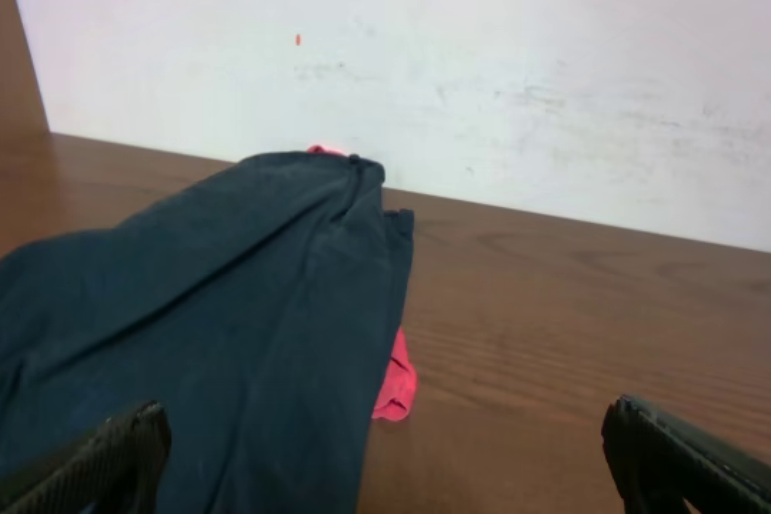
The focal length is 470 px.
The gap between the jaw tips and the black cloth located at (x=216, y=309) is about 25 centimetres.
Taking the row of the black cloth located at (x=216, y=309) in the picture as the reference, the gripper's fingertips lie below it.
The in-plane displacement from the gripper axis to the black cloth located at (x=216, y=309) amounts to 12 centimetres to the left and 10 centimetres down.
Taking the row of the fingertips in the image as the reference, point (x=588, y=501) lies below it.
